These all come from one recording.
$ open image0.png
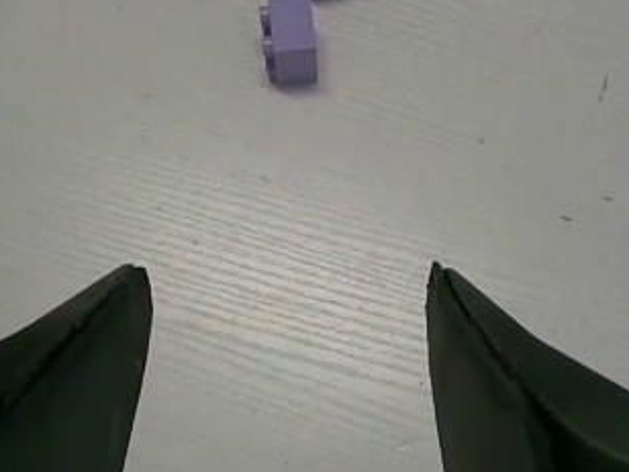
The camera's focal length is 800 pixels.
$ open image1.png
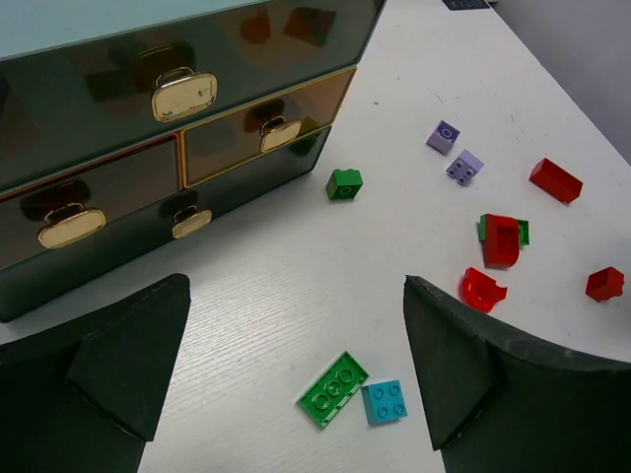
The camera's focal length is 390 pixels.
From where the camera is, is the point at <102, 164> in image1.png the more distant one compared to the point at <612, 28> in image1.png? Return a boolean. False
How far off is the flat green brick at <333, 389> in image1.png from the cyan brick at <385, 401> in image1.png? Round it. About 5 centimetres.
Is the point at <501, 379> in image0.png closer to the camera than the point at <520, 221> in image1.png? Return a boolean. True
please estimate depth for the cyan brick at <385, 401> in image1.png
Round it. About 34 centimetres.
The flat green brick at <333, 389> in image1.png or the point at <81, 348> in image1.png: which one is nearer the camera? The point at <81, 348> in image1.png.
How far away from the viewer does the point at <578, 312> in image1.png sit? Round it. About 46 centimetres.
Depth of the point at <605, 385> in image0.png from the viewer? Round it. About 9 centimetres.
